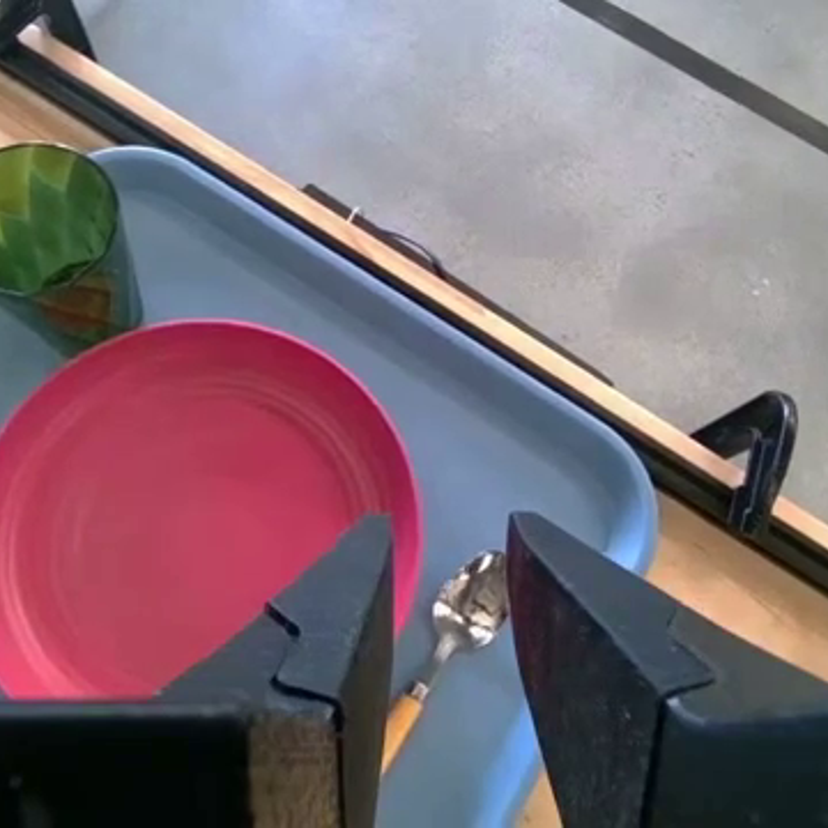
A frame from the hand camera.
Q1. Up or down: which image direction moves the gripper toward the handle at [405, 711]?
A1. Down.

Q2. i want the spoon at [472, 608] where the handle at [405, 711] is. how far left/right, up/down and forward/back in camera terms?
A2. Left by 3.9 cm, down by 5.6 cm, back by 0.9 cm.

